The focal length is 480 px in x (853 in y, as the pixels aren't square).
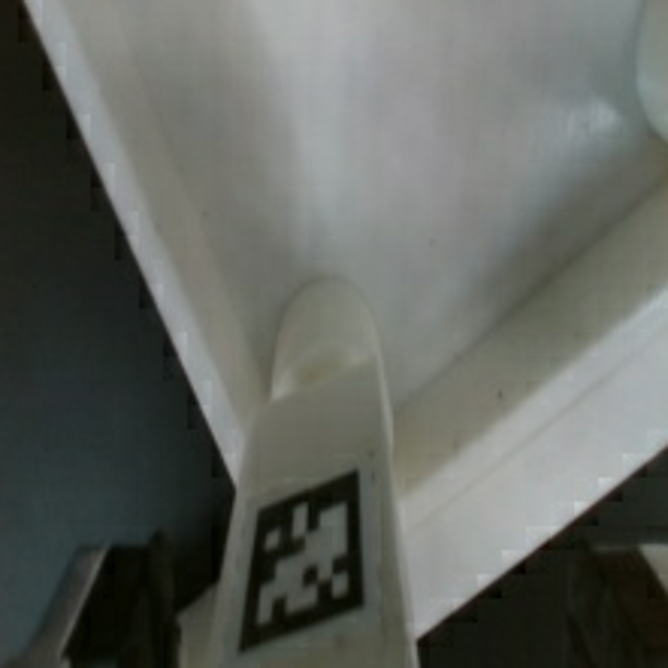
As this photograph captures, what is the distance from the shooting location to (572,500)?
13.4 cm

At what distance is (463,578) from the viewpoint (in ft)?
0.455

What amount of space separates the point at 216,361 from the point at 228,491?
0.047m

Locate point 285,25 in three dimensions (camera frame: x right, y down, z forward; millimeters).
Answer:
(-13, -45, 125)

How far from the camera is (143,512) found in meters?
0.158

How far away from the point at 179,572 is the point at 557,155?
0.141 meters

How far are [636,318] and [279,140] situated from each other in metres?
0.097

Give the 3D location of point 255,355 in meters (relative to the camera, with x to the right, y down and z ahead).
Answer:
(-0.024, 0.004, 0.145)

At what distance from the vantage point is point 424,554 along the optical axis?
0.136 metres

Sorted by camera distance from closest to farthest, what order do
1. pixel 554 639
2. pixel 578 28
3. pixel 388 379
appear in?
pixel 578 28 → pixel 388 379 → pixel 554 639

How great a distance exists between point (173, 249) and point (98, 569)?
0.164ft

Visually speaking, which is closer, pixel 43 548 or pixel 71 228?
pixel 71 228

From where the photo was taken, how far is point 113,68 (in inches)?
4.38

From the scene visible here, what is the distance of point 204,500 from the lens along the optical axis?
15.8cm

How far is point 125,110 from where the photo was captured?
0.110m

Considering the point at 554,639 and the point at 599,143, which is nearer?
the point at 599,143

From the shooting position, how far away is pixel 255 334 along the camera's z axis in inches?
5.67

